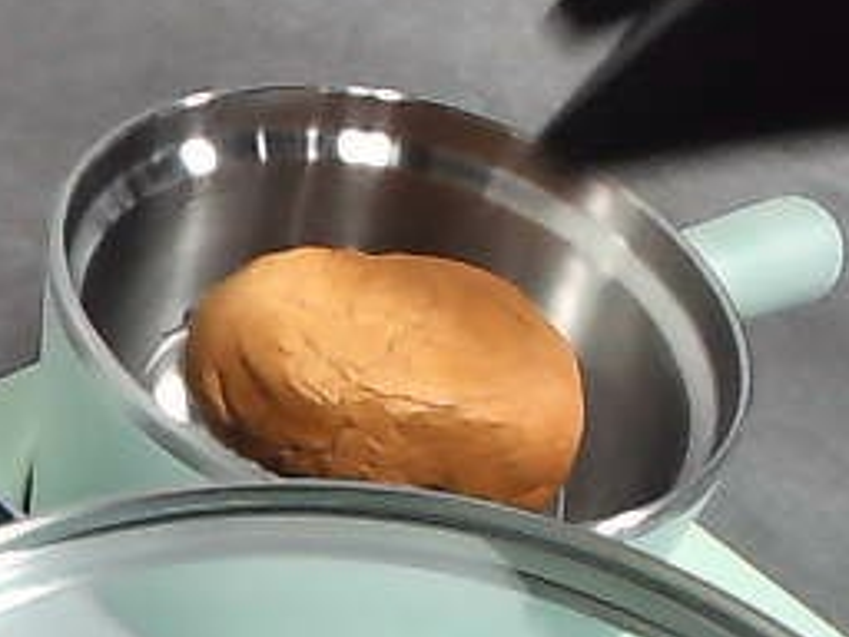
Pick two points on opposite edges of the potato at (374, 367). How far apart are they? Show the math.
True size ~ 9.1 cm
Opposite edges: (183, 341), (584, 396)
Size in pixels = sqrt((584 - 183)**2 + (396 - 341)**2) = 405 px
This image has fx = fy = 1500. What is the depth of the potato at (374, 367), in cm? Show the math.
Depth = focal length * true size / size in pixels = 1500 * 9.1 / 405 = 33.7 cm
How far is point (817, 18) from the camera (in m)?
0.271
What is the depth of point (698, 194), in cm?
65.4
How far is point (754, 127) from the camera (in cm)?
28.8
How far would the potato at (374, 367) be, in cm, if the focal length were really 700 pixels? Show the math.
Depth = focal length * true size / size in pixels = 700 * 9.1 / 405 = 15.7 cm
